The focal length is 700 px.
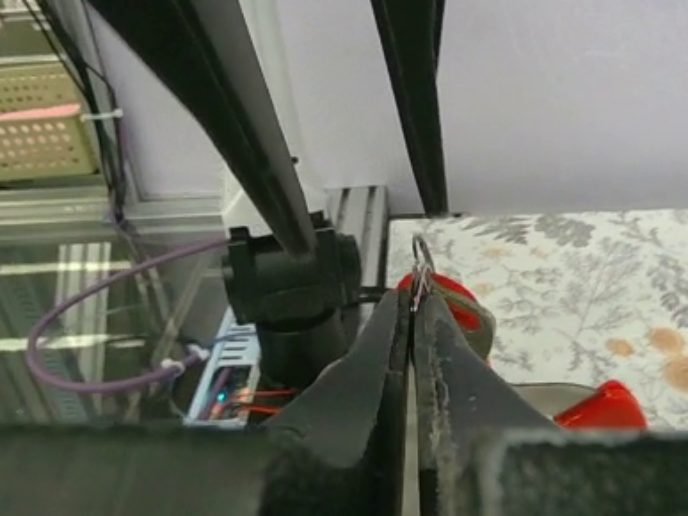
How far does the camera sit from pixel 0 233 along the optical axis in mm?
813

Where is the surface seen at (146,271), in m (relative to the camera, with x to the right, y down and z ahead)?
(-0.190, 0.012, 0.703)

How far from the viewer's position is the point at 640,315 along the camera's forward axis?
560 millimetres

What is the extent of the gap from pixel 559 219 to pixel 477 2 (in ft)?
0.77

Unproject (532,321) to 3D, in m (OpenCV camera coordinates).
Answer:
(0.158, 0.053, 0.572)

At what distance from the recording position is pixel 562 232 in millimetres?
680

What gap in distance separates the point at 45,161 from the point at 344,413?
886mm

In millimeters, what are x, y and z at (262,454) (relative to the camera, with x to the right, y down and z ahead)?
(-4, 9, 35)

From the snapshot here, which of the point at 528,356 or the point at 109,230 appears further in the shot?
the point at 109,230

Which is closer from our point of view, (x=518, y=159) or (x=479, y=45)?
(x=479, y=45)

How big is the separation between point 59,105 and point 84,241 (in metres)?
0.36

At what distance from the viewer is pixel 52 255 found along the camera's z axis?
0.76m

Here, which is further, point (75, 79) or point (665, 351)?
point (75, 79)

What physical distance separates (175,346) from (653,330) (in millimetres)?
396

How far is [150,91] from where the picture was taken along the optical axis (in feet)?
2.48

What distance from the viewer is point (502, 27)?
681 mm

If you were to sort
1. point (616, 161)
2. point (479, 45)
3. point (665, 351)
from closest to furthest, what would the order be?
point (665, 351), point (479, 45), point (616, 161)

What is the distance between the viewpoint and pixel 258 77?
0.521ft

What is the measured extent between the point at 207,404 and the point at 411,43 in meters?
0.46

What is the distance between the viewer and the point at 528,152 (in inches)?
29.59

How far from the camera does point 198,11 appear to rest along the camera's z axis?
12.0cm

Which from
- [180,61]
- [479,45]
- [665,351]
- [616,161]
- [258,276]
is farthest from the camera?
[616,161]

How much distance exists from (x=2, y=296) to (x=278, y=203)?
641 mm
